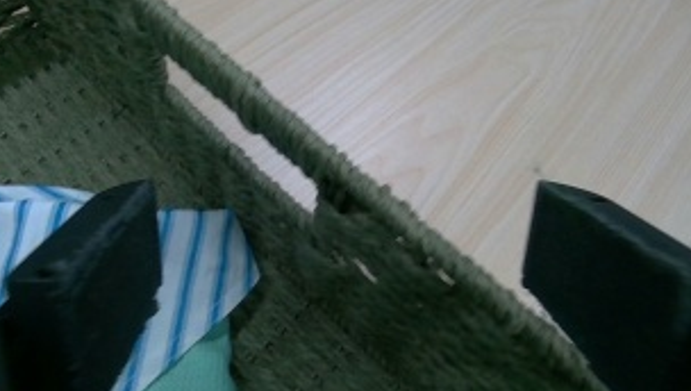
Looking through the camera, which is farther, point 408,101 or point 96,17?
point 408,101

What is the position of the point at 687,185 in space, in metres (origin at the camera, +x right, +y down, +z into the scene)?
(0.195, -0.006, 0.300)

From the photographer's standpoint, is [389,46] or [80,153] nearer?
[80,153]

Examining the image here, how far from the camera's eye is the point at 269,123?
0.137 metres

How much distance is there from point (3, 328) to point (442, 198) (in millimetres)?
231

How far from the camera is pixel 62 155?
0.796 ft

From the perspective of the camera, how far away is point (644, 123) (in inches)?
12.56

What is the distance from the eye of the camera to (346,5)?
1.097 feet

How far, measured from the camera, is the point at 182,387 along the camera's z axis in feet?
0.616

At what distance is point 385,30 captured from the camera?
328 mm

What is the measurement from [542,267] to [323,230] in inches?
3.08

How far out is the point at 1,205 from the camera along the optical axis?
0.185m

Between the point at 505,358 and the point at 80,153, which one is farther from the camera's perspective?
the point at 80,153

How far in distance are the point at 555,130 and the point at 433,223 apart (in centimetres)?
10.6

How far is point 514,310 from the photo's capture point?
4.64 inches

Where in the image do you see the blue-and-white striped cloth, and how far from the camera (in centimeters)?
(198, 273), 20.4 centimeters

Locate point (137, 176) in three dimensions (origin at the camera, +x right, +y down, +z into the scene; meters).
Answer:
(-0.107, -0.010, 0.243)
